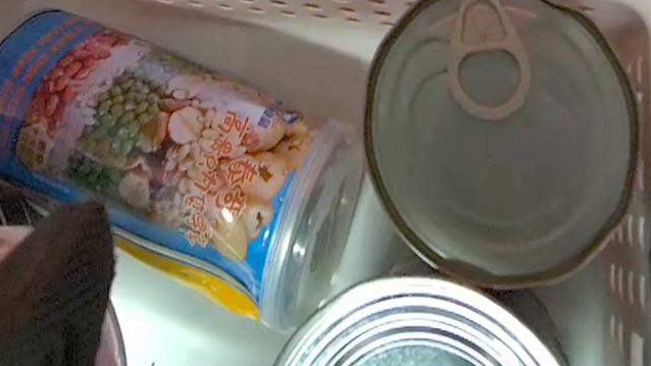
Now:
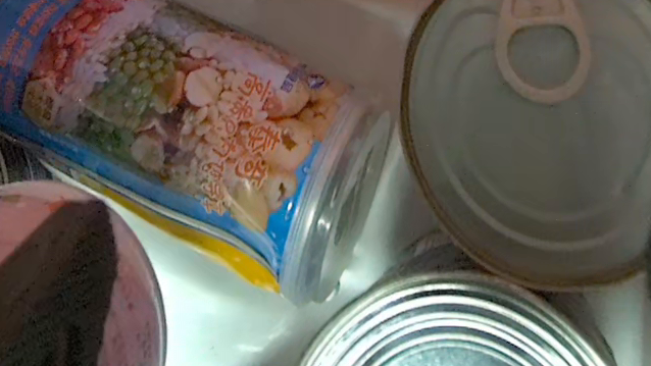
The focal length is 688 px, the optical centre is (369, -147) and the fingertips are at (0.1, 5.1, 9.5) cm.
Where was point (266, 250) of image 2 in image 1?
[245, 277]
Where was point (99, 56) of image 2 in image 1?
[88, 101]
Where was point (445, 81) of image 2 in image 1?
[403, 104]
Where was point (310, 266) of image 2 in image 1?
[287, 291]
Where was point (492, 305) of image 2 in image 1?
[448, 305]
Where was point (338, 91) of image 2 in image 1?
[311, 125]
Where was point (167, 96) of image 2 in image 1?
[152, 135]
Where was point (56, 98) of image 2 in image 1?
[48, 142]
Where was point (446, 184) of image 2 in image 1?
[405, 198]
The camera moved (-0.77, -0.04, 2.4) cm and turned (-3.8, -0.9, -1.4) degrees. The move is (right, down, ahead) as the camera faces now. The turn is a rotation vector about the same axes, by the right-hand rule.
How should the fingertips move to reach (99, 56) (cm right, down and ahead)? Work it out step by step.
Same point in image 1: (88, 101)
Lens distortion: small, but non-square pixels can throw off triangulation
Estimated depth ≈ 23.5 cm
Right of the camera ≈ -9.2 cm
Down from the camera ≈ 6.5 cm
Offset = (right, down, depth) − fingertips = (-9.2, 6.5, 23.5) − (0.1, 5.1, 9.5) = (-9.3, 1.4, 14.0) cm
Would the fingertips close on that exact spot? no
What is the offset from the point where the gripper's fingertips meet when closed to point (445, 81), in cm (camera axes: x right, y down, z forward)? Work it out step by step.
Same point in image 1: (403, 104)
Lens distortion: small
Without the rotation = (403, 104) rotated by (3.8, 0.9, 1.4) degrees = (408, 54)
Disparity in x = 408 − 445 = -37 px
Pixels from centre = 408 − 369 = 39 px
Depth = (focal length × move right − pixels from centre × move ahead) / disparity = (688 × (-0.77) − 39 × 2.4) / (-37) = (-529.76 − 93.6) / (-37) = -623.36 / (-37) = 16.8 cm
Right of the camera ≈ 1.9 cm
Down from the camera ≈ 5.2 cm
Offset = (right, down, depth) − fingertips = (1.9, 5.2, 16.8) − (0.1, 5.1, 9.5) = (1.8, 0.1, 7.3) cm
Would the fingertips close on that exact spot? no
